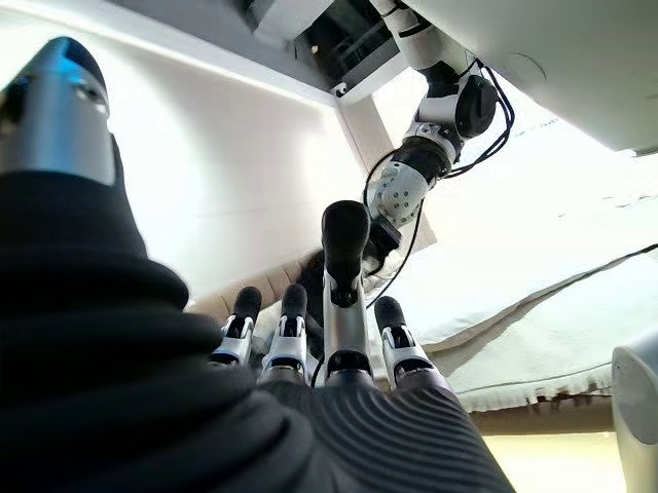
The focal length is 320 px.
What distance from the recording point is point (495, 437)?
870mm

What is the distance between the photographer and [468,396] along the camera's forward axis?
0.901 meters

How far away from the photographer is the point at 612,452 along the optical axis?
0.732 m
